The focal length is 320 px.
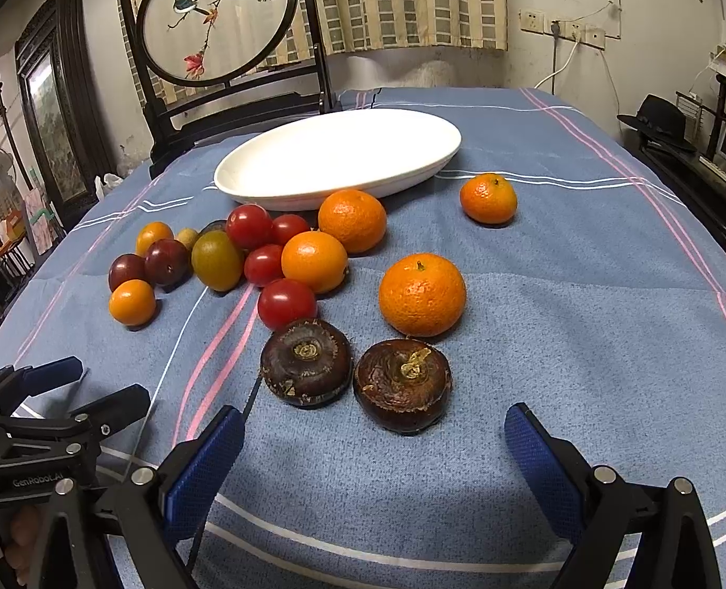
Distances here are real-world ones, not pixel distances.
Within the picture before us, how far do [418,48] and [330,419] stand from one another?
3.958 ft

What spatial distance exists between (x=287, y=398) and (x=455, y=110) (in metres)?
0.517

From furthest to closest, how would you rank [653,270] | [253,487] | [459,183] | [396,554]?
1. [459,183]
2. [653,270]
3. [253,487]
4. [396,554]

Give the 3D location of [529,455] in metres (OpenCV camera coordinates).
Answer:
(0.053, 0.051, 0.085)

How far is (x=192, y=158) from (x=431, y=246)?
50.3cm

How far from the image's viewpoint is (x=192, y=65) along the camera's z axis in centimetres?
40.7

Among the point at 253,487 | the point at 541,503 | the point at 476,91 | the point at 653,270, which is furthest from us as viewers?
the point at 476,91

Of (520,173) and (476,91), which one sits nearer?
(520,173)

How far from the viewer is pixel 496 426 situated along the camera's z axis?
0.122 meters

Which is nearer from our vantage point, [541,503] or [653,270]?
[541,503]

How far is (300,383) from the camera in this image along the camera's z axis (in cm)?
13.5

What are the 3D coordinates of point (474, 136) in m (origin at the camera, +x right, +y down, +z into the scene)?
(0.141, -0.208, 0.368)

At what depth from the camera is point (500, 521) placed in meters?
0.094

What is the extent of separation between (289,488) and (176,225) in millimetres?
298

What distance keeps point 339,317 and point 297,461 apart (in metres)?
0.083

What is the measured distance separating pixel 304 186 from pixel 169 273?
0.492 feet

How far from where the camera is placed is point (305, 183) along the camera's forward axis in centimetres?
30.5

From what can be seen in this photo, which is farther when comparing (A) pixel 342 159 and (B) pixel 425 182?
(A) pixel 342 159

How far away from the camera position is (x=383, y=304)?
0.159 metres

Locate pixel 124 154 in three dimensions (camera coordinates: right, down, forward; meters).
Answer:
(-1.255, -0.758, 1.244)

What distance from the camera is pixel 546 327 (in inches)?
5.94

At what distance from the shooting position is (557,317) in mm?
153

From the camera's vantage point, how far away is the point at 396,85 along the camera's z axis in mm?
1004
